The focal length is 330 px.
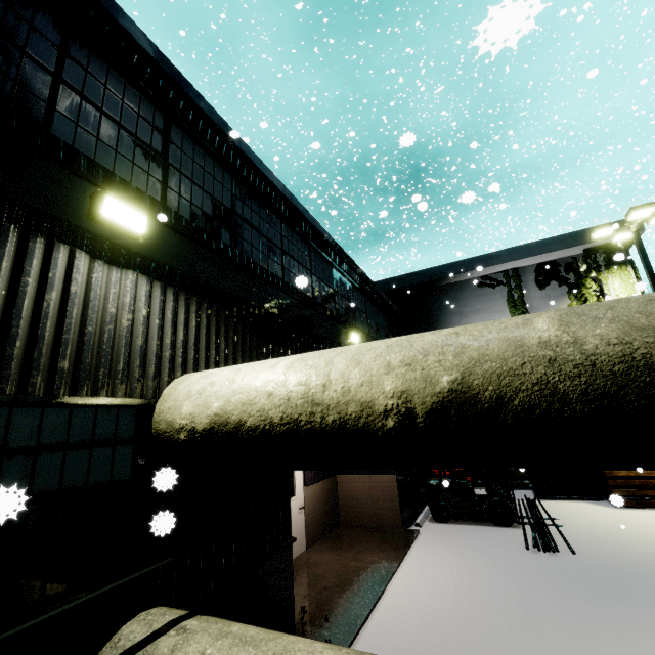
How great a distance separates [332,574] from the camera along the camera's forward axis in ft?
23.3

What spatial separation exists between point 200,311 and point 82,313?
1346 mm

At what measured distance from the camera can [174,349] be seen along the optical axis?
362 cm

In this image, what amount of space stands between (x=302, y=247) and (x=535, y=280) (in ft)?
45.2

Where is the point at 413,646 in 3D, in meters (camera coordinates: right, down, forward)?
(1.26, 4.65, 4.78)

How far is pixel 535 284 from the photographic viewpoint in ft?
52.5

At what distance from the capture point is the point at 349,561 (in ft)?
25.3

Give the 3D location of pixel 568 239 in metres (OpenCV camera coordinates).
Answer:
(10.99, -3.99, 14.93)

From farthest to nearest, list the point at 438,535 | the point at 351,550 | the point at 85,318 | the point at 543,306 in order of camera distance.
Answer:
1. the point at 543,306
2. the point at 438,535
3. the point at 351,550
4. the point at 85,318

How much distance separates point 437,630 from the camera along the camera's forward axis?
16.7 feet

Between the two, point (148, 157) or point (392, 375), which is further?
point (148, 157)

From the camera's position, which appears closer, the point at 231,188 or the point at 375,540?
the point at 231,188

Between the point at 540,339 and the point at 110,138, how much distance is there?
4503mm

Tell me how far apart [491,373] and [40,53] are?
4776 millimetres

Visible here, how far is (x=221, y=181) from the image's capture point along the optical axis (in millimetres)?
5176

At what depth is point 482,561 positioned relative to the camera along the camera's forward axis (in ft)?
24.1

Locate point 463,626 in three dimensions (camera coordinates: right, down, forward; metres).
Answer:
(2.13, 4.70, 5.14)

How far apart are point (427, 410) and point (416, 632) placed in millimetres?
5169

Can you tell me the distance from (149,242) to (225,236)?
5.06 feet

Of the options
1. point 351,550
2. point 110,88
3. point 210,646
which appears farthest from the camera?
point 351,550

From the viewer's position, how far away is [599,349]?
1.84 m

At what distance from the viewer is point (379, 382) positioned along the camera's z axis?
2.35m

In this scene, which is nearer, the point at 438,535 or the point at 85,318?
the point at 85,318
